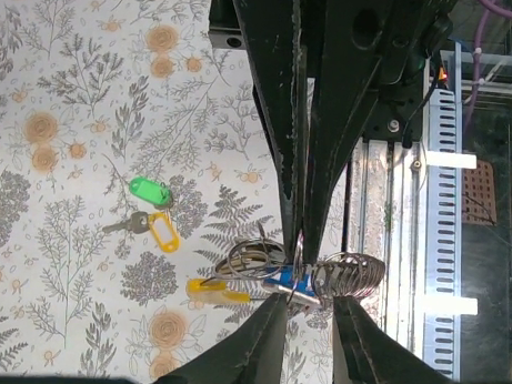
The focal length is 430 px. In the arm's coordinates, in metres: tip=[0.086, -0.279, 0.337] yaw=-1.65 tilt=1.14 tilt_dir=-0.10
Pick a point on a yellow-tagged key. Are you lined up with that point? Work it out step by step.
Yellow-tagged key: at (162, 229)
Spot straight below the gripper: (299, 346)
Gap right in the image ≈ -0.155 m
Gap up in the image ≈ 0.128 m
Image right, in the arm's axes = (cos(yaw), sin(yaw)) = (cos(-1.65), sin(-1.65)) = (-0.079, -0.997)
Image up, in the arm's axes = (-sin(yaw), cos(yaw)) = (0.997, -0.079)
Move = gap right · image right + gap up · image up = -0.155 · (-0.079, -0.997) + 0.128 · (0.997, -0.079) = (0.140, 0.144) m
Target = tip + move = (0.086, -0.279) + (0.140, 0.144) = (0.226, -0.135) m
Distance to move = √(0.140² + 0.144²) = 0.201 m
Lined up (within 0.02 m)? 0.201 ≥ 0.02, so no
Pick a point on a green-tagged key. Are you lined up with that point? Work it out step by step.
Green-tagged key: at (152, 192)
Spot straight below the gripper: (299, 346)
Gap right in the image ≈ -0.168 m
Gap up in the image ≈ 0.169 m
Image right, in the arm's axes = (cos(yaw), sin(yaw)) = (cos(-1.65), sin(-1.65)) = (-0.079, -0.997)
Image up, in the arm's axes = (-sin(yaw), cos(yaw)) = (0.997, -0.079)
Move = gap right · image right + gap up · image up = -0.168 · (-0.079, -0.997) + 0.169 · (0.997, -0.079) = (0.182, 0.154) m
Target = tip + move = (0.086, -0.279) + (0.182, 0.154) = (0.268, -0.125) m
Distance to move = √(0.182² + 0.154²) = 0.238 m
Lined up (within 0.02 m)? 0.238 ≥ 0.02, so no
